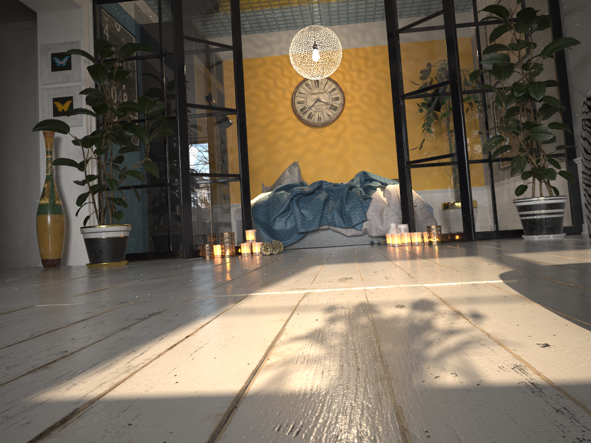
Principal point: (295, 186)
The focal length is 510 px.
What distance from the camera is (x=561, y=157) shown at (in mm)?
4094

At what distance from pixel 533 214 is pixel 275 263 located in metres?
1.98

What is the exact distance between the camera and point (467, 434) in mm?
394

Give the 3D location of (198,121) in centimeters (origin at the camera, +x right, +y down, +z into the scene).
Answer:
(-78, -52, 409)

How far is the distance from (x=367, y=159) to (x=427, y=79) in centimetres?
293

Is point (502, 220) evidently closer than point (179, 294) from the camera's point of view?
No

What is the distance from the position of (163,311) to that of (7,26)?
4729 millimetres

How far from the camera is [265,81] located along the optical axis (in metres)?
7.14

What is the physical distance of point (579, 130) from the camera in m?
3.98

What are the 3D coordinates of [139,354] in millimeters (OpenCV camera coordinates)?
(-229, 247, 752)

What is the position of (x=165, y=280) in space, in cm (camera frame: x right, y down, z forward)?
(-53, 39, 209)

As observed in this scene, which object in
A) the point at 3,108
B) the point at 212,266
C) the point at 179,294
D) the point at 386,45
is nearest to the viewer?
the point at 179,294

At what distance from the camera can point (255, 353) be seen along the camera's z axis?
0.71 meters

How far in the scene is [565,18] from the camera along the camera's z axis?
4.08 metres

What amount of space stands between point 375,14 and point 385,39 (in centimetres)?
39

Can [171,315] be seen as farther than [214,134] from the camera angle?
No

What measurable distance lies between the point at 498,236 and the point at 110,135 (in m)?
3.12

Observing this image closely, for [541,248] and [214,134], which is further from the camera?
[214,134]

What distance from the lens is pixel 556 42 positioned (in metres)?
3.53

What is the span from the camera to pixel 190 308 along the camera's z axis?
1.20 m

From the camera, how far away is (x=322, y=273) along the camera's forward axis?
194 centimetres

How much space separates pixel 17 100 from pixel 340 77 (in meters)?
3.99

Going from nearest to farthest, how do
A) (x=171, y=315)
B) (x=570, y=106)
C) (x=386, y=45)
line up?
(x=171, y=315), (x=570, y=106), (x=386, y=45)
